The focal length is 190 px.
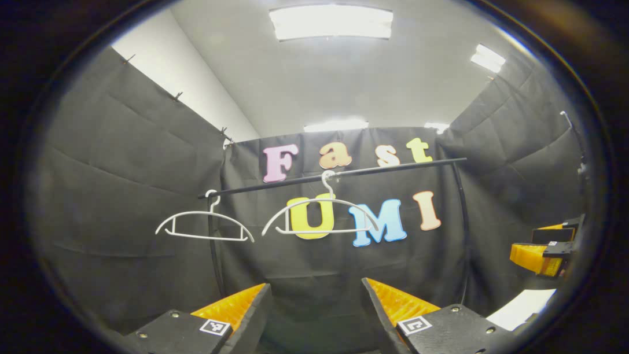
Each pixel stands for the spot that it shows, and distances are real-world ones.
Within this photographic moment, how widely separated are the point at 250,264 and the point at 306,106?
300.5 centimetres

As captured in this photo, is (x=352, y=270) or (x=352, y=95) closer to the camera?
(x=352, y=270)

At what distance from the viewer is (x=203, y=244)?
37.27 inches

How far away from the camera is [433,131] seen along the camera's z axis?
3.976 feet

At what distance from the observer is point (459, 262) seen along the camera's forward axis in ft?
2.546

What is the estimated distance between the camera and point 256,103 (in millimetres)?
3125

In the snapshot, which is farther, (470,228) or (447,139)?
(447,139)

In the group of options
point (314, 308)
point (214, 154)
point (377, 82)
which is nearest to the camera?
point (314, 308)

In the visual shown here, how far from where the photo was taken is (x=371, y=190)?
113.9 centimetres

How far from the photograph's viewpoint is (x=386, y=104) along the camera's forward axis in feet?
9.030

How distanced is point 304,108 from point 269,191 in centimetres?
247.3

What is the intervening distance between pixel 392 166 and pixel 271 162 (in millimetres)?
1091

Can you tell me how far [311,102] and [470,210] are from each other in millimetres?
2956

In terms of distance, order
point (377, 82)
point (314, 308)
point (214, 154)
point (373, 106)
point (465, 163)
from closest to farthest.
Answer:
point (314, 308) < point (465, 163) < point (214, 154) < point (377, 82) < point (373, 106)

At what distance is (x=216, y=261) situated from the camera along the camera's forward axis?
1.887 feet

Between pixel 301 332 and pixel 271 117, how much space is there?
3.758m

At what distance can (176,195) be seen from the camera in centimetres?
87.8

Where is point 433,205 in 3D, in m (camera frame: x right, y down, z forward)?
(0.759, 0.186, 0.996)

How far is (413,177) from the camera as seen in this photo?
1.103 metres

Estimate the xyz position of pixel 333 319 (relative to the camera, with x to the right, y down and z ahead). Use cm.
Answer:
(11.2, 93.2, 76.6)

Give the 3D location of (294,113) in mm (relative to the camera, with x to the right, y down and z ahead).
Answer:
(-369, -1380, 3341)

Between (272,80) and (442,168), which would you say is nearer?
(442,168)

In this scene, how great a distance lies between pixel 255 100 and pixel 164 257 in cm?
322.6
